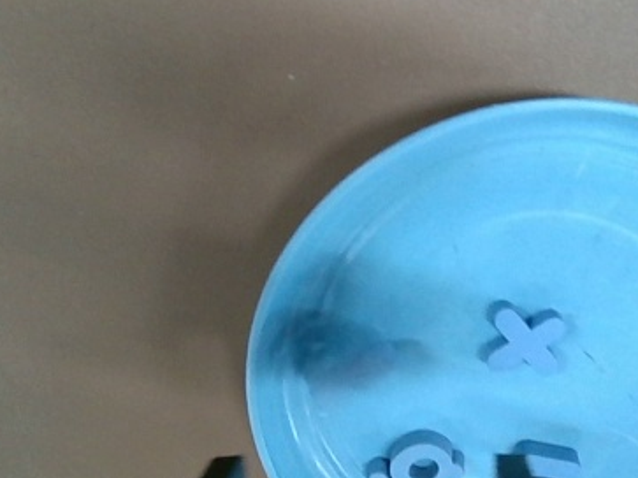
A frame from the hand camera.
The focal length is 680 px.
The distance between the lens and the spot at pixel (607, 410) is 22.9 centimetres.
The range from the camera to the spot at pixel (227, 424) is 26.1 centimetres.
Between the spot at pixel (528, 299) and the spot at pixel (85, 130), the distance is 15.5 centimetres.
